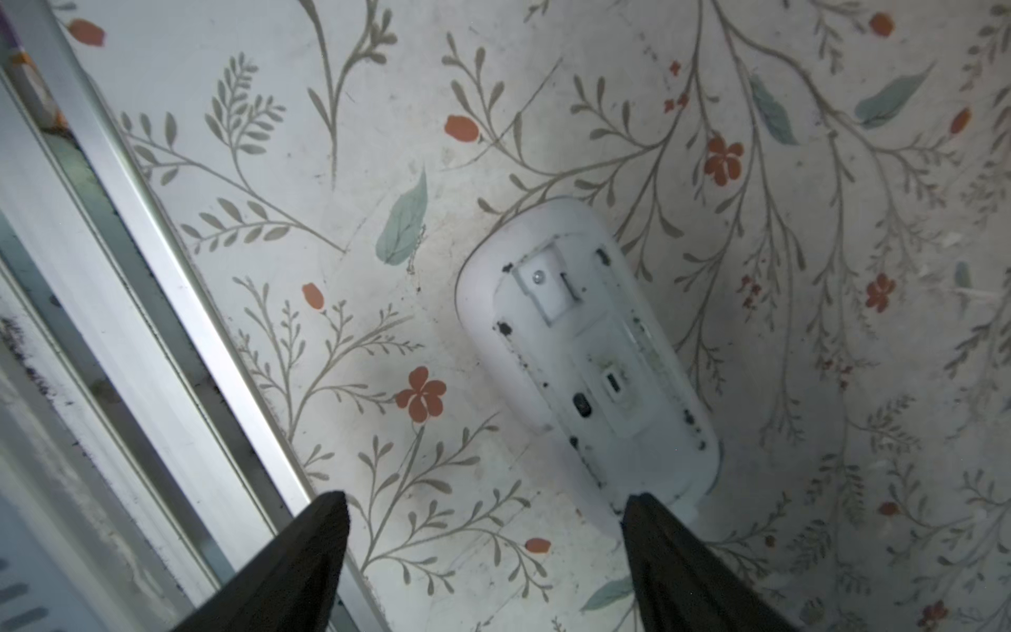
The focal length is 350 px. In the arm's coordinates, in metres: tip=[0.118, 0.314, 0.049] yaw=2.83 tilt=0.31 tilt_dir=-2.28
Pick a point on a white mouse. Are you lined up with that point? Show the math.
White mouse: pixel (587, 356)
Where the gripper would land: (479, 431)
Gap right in the image ≈ 0.030 m
Gap up in the image ≈ 0.036 m
Image right, in the arm's axes = (cos(yaw), sin(yaw)) = (cos(2.83), sin(2.83)) = (-0.952, 0.307)
Image up, in the arm's axes = (-sin(yaw), cos(yaw)) = (-0.307, -0.952)
Move = gap right × image right + gap up × image up = 0.030 × (-0.952, 0.307) + 0.036 × (-0.307, -0.952) = (-0.040, -0.025) m
New position = tip + move = (0.118, 0.314) + (-0.040, -0.025) = (0.078, 0.289) m
Length of the move = √((-0.040)² + (-0.025)²) = 0.047 m
Lined up (within 0.02 m)? 0.047 ≥ 0.02, so no
